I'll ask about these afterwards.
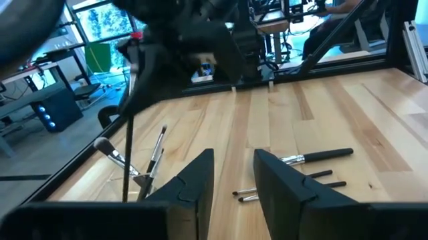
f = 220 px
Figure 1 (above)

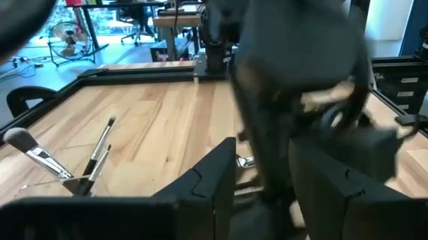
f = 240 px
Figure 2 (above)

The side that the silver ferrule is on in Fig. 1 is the right.
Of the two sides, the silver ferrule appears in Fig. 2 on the left.
